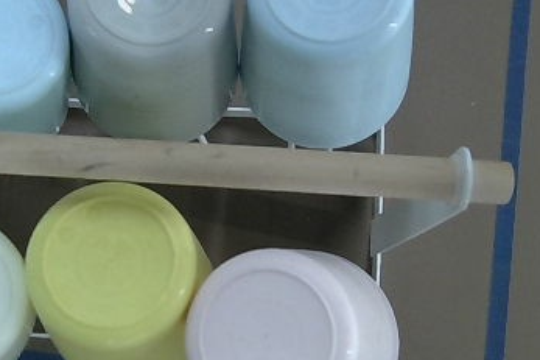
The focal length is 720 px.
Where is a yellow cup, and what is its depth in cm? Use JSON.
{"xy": [119, 265], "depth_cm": 23.4}
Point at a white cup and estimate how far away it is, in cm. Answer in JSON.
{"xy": [291, 328], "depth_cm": 22.6}
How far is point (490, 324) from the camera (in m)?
0.38
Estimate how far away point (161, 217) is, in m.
0.24
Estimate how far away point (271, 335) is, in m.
0.23
